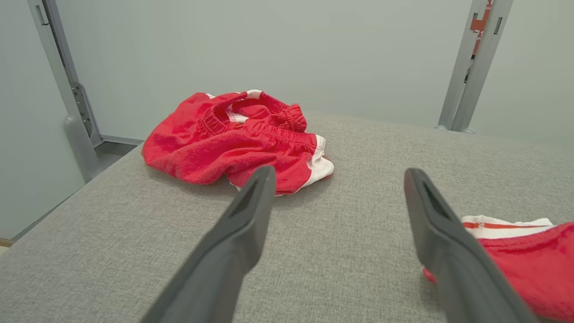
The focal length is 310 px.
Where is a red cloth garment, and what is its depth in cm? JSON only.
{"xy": [231, 133], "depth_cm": 28.6}
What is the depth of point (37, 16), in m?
0.543
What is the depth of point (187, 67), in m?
0.774
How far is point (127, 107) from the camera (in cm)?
85.3
